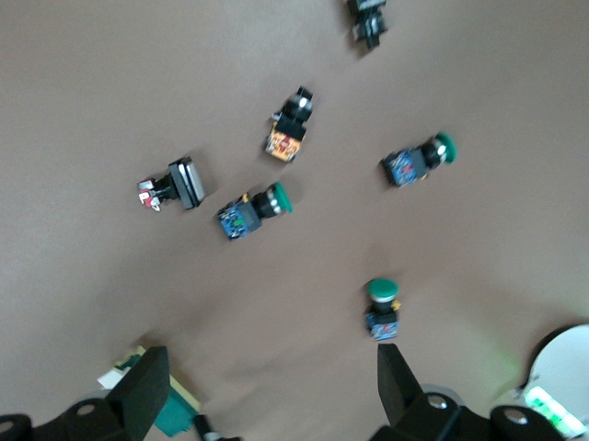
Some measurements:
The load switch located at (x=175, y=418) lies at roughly 17.3 inches from the camera.
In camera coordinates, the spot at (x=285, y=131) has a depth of 14.5 inches.
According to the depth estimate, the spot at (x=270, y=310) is 18.0 inches from the camera.
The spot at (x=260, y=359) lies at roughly 18.7 inches from the camera.
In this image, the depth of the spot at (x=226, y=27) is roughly 14.0 inches.
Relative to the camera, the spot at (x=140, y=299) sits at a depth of 16.5 inches.
